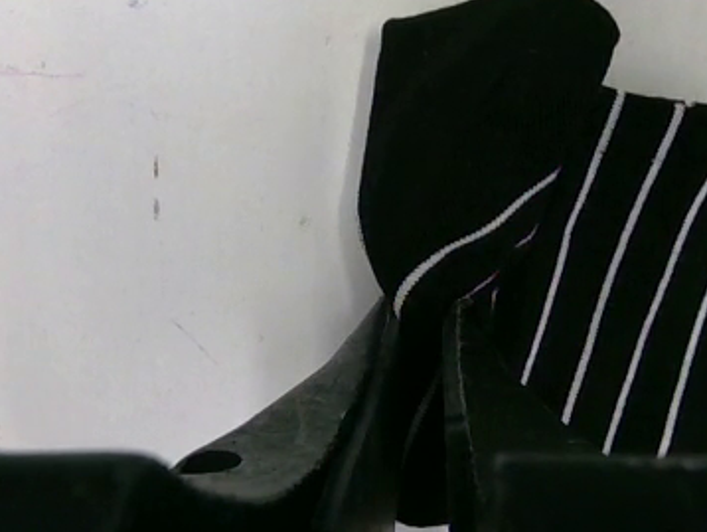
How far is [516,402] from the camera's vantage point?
0.307 ft

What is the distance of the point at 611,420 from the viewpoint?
156 millimetres

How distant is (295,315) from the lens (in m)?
0.159

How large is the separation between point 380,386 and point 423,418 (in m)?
0.027

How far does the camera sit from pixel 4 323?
0.160m

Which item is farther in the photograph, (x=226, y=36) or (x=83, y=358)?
(x=83, y=358)

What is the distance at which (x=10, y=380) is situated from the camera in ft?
0.539

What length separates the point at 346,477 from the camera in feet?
0.287

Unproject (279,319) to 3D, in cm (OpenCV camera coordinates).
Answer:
(-1.4, 1.0, 16.0)

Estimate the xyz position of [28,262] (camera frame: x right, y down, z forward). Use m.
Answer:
(-0.061, -0.001, 0.155)

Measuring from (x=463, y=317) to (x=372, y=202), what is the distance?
2.5 centimetres

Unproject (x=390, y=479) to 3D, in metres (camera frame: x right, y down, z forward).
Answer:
(0.006, 0.036, 0.133)

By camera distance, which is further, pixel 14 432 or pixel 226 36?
pixel 14 432

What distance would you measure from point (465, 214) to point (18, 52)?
0.272ft

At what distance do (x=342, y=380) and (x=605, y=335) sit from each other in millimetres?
69

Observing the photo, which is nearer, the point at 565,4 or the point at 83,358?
the point at 565,4

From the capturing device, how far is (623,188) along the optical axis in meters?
0.142

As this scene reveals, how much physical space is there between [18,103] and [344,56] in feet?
0.191

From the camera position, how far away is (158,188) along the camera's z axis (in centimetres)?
15.0

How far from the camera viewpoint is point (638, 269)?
147 mm

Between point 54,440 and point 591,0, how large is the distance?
13.7 centimetres
